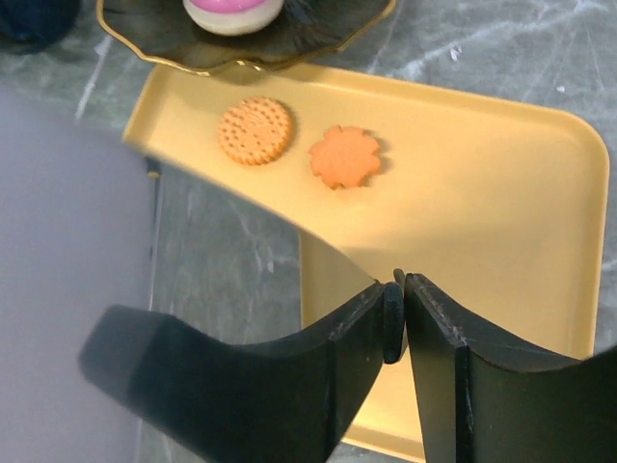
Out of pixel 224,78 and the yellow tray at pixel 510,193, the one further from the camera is pixel 224,78.
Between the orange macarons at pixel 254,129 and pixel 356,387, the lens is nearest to pixel 356,387.
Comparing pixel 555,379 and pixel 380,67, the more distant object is pixel 380,67.
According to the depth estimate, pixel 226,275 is twenty-six centimetres from the camera.
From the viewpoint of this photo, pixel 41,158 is thirty-one centimetres away.
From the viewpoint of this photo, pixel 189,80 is thirty-one centimetres away.
